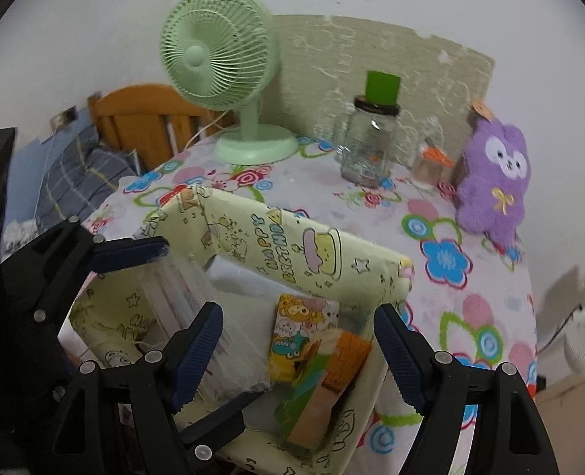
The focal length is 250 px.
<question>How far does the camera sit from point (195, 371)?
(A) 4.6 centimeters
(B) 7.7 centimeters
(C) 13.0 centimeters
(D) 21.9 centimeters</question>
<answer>B</answer>
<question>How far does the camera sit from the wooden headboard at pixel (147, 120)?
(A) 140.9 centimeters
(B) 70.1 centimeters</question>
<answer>B</answer>
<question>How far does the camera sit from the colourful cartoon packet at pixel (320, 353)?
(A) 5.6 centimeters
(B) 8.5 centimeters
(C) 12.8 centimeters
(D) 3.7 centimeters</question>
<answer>C</answer>
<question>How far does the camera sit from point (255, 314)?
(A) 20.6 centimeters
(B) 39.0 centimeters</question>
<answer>A</answer>
